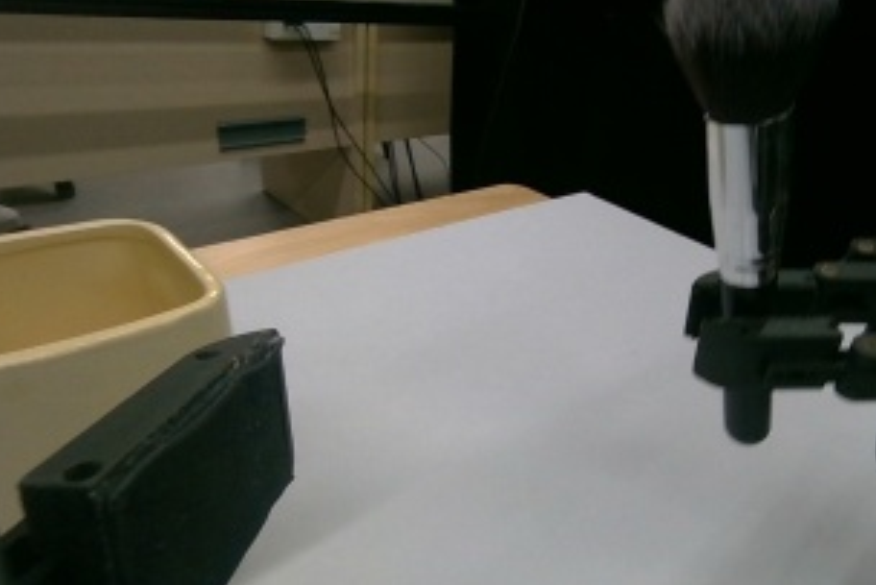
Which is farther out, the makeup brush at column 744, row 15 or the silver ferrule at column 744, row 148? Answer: The silver ferrule lies farther out.
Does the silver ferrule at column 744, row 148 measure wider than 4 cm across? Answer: no
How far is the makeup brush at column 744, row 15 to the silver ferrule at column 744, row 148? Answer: I get 3.4 cm.
